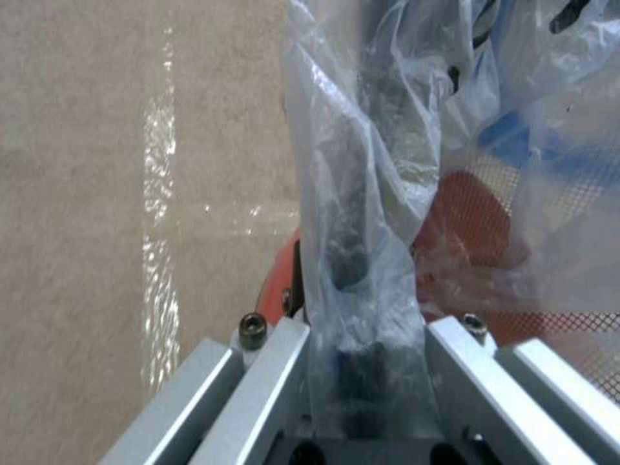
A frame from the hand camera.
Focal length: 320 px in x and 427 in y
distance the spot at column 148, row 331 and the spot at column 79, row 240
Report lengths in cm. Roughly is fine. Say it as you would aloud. twelve centimetres
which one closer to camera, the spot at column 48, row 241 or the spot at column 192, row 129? the spot at column 48, row 241
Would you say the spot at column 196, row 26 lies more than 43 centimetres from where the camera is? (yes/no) yes
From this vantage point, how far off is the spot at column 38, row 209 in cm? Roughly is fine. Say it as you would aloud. thirty-nine centimetres
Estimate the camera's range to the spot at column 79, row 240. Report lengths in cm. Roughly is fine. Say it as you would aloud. thirty-nine centimetres
